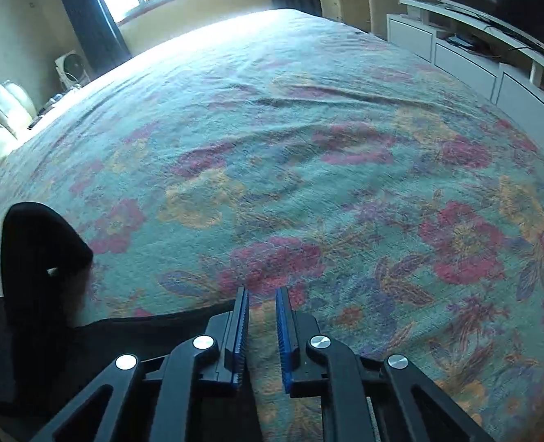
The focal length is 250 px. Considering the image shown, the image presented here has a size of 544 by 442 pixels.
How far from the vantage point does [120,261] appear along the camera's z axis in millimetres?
230

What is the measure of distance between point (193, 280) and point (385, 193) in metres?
0.18

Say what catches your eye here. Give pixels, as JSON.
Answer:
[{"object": "raised dark hump", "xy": [37, 244]}, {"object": "pants", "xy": [119, 334]}]

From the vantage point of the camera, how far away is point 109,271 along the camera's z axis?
223 millimetres

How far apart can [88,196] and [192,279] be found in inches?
10.67

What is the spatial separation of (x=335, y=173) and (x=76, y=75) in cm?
294.2

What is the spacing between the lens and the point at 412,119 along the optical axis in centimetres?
28.1

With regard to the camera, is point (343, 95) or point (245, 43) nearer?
point (343, 95)

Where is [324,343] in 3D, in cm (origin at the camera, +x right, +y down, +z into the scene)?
(1.8, 4.0, 7.5)

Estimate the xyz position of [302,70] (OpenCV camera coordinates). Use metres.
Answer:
(0.061, -0.291, 0.424)

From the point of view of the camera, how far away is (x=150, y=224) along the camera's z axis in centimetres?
25.3

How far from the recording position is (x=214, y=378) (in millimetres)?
64

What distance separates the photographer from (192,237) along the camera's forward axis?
230 mm

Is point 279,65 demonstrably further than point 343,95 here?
Yes

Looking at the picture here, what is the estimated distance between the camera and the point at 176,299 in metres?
0.19

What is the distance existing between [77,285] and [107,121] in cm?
48.6

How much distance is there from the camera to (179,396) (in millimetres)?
50

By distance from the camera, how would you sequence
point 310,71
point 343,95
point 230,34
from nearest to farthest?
point 343,95
point 310,71
point 230,34
